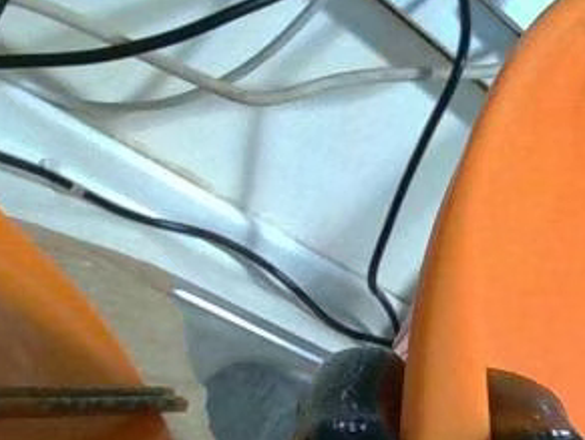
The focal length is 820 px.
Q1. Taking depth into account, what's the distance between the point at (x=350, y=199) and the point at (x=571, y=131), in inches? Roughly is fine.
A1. 18 in

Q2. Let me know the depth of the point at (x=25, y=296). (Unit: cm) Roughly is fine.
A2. 35 cm

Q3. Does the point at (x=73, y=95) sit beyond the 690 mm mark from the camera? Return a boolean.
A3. False

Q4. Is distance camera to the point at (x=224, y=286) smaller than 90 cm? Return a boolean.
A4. True

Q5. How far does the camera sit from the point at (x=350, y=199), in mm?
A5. 583 mm

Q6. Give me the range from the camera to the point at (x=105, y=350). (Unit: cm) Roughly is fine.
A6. 35 cm

